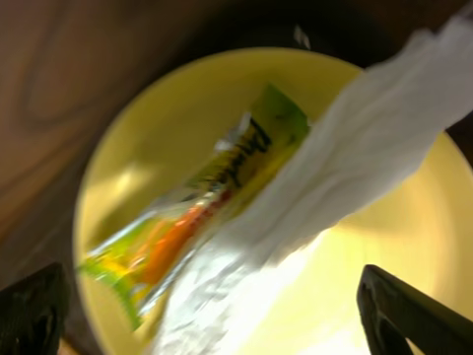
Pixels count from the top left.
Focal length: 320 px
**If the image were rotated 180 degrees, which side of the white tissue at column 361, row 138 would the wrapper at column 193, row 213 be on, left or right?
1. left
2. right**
2. right

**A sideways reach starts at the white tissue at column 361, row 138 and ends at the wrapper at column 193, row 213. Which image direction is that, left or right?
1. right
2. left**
2. left

